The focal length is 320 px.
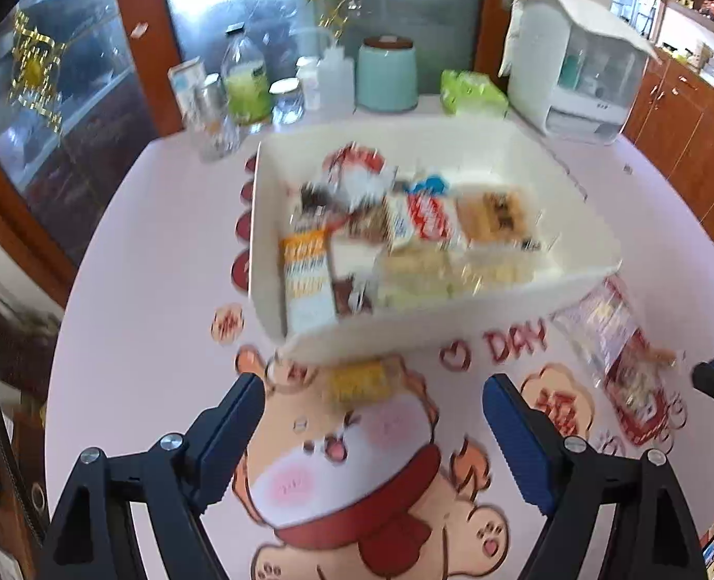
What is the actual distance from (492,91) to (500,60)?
0.548 feet

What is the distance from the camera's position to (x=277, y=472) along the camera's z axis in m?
0.22

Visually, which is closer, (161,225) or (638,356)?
(638,356)

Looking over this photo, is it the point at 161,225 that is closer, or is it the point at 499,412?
the point at 499,412

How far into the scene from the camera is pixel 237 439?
0.09 metres

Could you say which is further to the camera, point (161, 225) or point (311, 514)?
point (161, 225)

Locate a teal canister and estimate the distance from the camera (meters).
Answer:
(387, 77), 0.445 meters

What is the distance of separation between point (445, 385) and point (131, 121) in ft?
6.49

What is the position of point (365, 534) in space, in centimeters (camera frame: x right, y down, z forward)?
(0.4, 18.3, 18.8)

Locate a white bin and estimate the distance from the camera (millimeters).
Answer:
[423, 325], 224 millimeters

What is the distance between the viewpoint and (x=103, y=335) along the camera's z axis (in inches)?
11.30

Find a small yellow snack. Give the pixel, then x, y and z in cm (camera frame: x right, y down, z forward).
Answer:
(362,383), at (0.4, 7.1, 23.6)

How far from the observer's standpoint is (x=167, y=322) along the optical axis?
11.56 inches

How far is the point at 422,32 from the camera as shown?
18.55 inches

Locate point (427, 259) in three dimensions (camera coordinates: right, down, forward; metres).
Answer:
(0.062, -0.027, 0.277)

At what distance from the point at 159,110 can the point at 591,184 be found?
811mm

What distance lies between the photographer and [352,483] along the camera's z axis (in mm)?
211

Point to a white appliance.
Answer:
(573,66)

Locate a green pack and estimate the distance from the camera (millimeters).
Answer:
(470, 93), 437 millimeters

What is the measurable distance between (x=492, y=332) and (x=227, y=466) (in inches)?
10.13

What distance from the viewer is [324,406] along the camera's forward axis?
0.25 meters

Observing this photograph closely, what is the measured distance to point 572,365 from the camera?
25.1 centimetres
